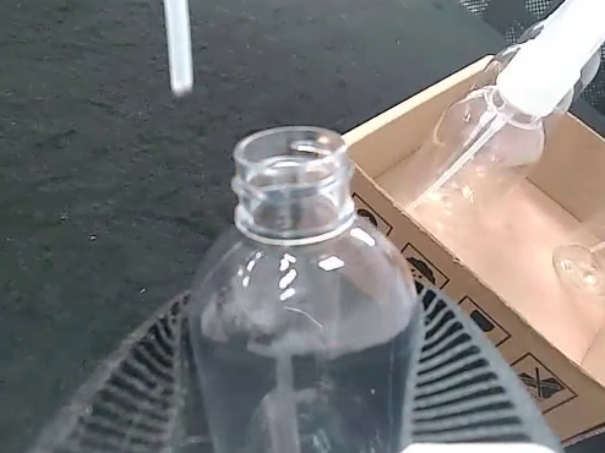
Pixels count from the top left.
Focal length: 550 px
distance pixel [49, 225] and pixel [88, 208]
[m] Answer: around 0.018 m
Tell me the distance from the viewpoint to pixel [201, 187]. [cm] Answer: around 27.2 cm
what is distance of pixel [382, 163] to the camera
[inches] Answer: around 12.0 in
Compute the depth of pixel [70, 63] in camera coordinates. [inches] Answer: around 11.6 in
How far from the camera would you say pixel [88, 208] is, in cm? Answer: around 24.5 cm
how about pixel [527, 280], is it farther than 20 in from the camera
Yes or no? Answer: no
